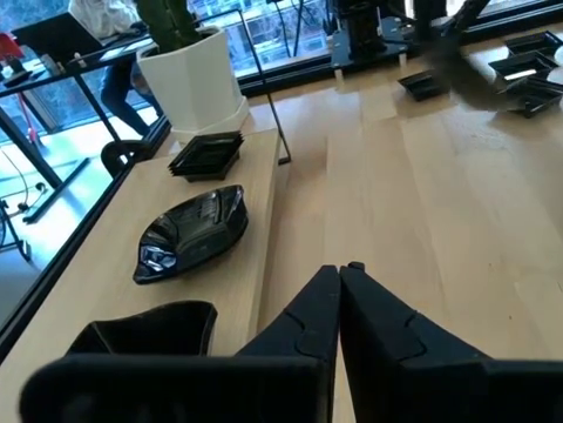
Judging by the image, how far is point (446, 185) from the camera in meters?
0.36

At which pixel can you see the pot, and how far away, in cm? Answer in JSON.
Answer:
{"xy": [194, 76], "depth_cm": 53.7}

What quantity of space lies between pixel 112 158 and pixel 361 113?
0.40 meters

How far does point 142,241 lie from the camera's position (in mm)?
313

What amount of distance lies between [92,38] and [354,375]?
2119 mm

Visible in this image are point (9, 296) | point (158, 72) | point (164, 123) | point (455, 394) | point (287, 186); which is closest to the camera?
point (455, 394)

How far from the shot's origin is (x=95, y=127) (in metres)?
3.47

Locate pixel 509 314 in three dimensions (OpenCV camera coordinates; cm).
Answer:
(15.3, 6.9, 24.4)

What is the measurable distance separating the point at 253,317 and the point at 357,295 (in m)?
0.20

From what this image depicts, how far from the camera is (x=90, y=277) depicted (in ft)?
1.15

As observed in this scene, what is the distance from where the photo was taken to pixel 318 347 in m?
0.06

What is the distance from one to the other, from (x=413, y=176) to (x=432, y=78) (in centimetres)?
22.5

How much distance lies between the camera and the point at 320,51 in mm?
730

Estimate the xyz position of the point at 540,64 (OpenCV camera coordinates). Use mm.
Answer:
(336, -191, 472)

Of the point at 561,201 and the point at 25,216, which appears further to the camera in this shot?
the point at 25,216

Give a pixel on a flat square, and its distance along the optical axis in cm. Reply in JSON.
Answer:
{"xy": [207, 153], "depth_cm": 40.4}

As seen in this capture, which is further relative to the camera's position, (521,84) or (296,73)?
(296,73)

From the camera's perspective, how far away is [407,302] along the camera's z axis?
276 mm

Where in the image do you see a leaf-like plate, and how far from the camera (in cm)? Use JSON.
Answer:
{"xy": [194, 230], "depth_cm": 30.2}

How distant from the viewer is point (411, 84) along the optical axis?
0.54m
